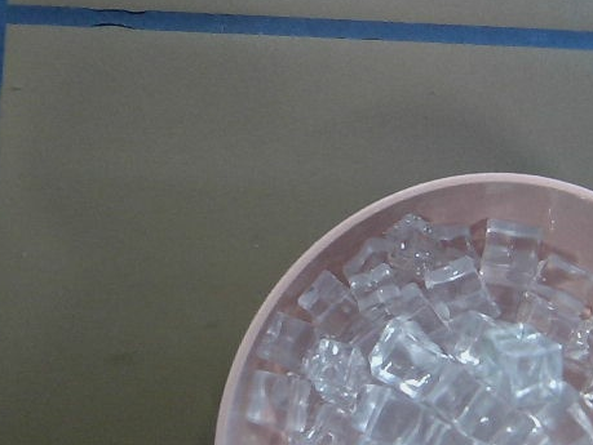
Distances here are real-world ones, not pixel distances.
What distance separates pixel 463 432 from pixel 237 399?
4.01 inches

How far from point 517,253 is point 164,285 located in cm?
16.8

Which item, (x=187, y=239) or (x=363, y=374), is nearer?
(x=363, y=374)

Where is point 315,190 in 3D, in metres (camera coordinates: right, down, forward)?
(0.010, -0.017, 0.310)

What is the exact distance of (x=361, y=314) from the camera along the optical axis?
26.0 cm

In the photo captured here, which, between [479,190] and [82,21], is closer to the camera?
[479,190]

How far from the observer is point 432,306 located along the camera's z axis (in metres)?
0.263

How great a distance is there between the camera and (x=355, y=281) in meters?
0.259

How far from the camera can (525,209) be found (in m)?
0.250

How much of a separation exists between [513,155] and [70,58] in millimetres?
236

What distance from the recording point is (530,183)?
0.220 meters

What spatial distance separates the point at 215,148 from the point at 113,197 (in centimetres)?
5.7

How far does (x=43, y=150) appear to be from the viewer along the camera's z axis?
11.57 inches

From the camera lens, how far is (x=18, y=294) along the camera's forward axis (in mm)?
294

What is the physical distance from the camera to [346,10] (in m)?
0.310

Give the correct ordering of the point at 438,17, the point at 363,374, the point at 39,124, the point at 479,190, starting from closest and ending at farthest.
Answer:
the point at 479,190 < the point at 363,374 < the point at 39,124 < the point at 438,17

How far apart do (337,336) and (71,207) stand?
5.78 inches

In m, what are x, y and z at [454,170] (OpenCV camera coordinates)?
(0.083, -0.027, 0.318)

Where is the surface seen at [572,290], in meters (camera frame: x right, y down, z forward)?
(0.121, 0.030, 0.270)

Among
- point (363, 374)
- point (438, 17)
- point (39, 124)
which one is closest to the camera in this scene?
point (363, 374)

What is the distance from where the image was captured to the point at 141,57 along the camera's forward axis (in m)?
0.298

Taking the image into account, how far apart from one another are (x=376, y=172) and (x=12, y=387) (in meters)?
0.213
